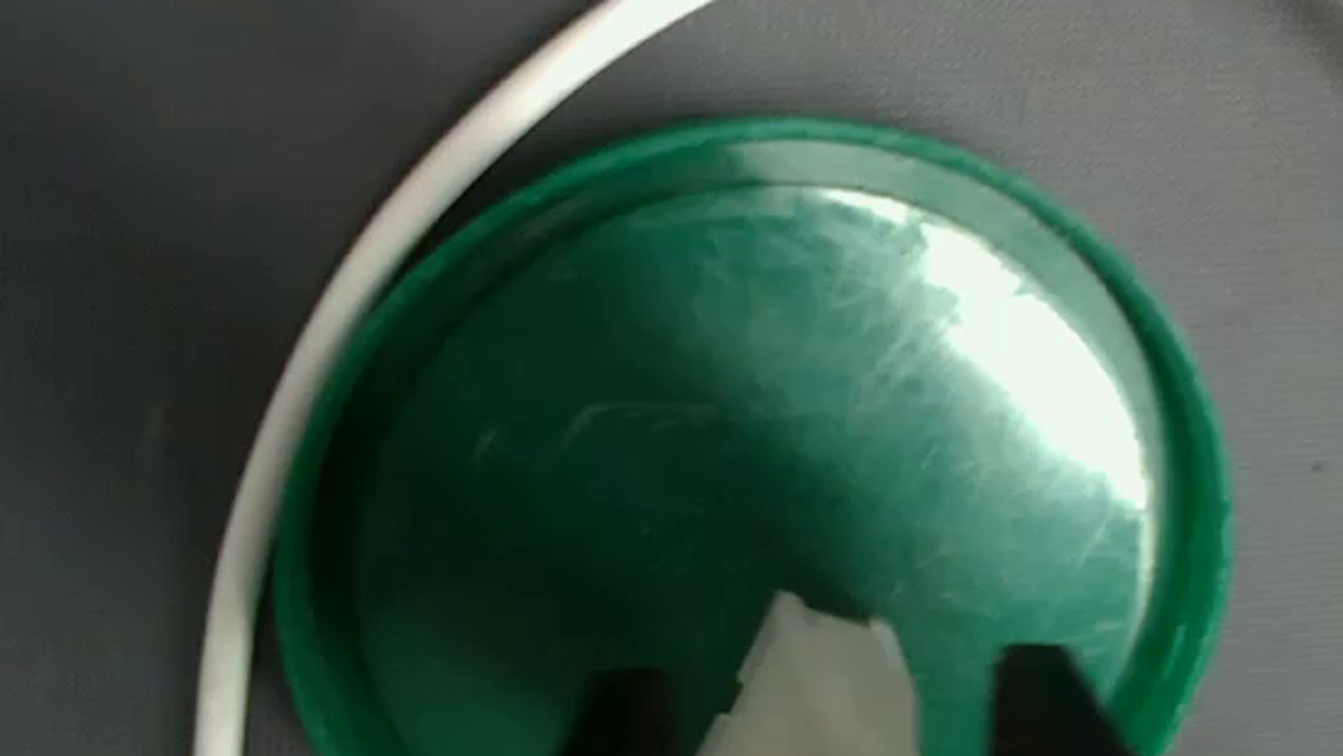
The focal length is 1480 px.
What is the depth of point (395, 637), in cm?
14.3
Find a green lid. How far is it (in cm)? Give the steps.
Pixel: (737, 363)
Edge pixels: (295, 474), (1226, 573)
Apparent size = sqrt((1226 - 295)**2 + (573 - 474)**2) = 936 px
True size ~ 8.9 cm
Distance = focal length * true size / apparent size = 1480 * 8.9 / 936 = 14.1 cm
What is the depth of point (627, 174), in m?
0.131
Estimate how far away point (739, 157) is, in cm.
13.1
